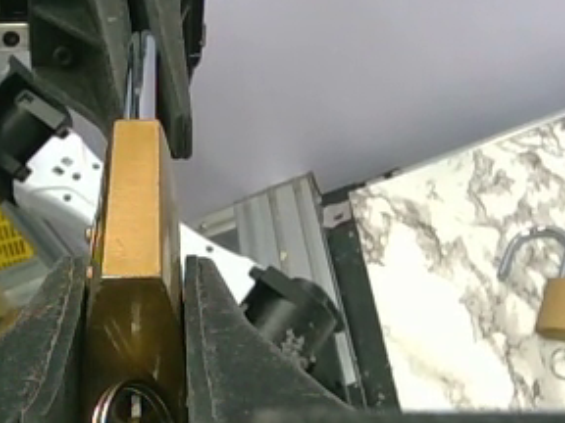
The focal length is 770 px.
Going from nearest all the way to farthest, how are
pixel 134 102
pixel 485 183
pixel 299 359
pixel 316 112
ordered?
1. pixel 134 102
2. pixel 299 359
3. pixel 485 183
4. pixel 316 112

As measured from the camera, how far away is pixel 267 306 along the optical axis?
0.569 metres

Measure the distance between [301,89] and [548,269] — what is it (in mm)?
294

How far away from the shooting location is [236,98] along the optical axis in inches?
31.63

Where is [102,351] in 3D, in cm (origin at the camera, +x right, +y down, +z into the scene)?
(-2.5, 2.0, 10.6)

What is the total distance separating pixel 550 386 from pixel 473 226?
0.179 metres

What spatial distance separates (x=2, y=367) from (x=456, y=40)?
74.9 centimetres

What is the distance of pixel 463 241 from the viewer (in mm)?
733

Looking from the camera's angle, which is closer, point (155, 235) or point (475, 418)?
point (475, 418)

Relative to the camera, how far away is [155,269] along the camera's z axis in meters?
0.103

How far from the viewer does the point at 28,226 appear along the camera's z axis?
82.8 cm

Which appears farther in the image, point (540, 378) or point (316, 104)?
point (316, 104)

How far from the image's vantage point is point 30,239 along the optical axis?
84.3 centimetres

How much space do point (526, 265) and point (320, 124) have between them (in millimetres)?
260

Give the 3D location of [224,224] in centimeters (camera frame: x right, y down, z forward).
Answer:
(-6.7, 1.4, 87.8)

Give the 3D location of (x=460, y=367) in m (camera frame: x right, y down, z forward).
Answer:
(0.139, 0.124, 0.646)

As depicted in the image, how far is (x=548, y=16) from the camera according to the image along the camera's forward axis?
2.554 feet

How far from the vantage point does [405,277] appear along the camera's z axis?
0.730 m

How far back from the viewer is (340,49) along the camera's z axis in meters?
0.779

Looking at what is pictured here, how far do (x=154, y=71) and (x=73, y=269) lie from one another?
84 millimetres

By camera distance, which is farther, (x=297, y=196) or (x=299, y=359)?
(x=297, y=196)

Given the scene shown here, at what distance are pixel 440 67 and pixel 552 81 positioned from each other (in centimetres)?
11.9

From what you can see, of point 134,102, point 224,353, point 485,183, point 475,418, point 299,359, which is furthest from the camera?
point 485,183
